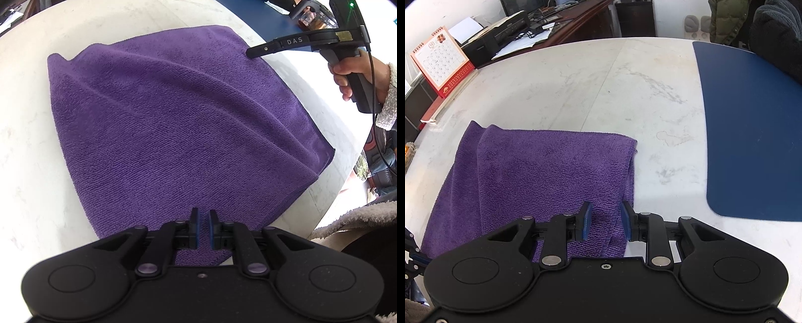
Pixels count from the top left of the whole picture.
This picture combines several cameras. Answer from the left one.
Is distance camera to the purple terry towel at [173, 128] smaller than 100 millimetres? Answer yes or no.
No
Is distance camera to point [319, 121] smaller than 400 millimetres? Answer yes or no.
Yes
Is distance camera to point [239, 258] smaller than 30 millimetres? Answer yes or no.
No
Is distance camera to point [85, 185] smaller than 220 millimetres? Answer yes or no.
Yes
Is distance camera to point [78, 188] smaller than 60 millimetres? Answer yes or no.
No
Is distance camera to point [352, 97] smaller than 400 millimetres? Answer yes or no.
Yes
